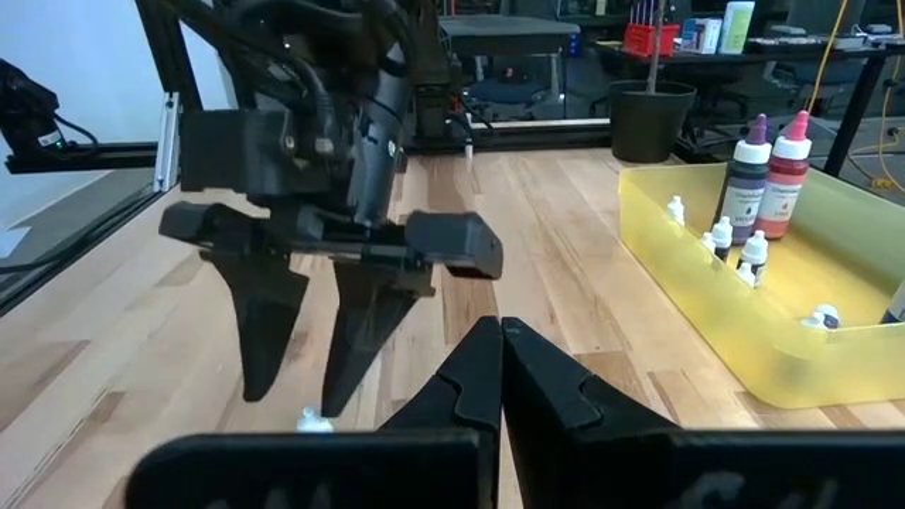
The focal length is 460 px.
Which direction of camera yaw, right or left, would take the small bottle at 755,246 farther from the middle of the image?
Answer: Left.
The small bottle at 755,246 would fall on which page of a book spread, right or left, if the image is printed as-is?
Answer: Right.
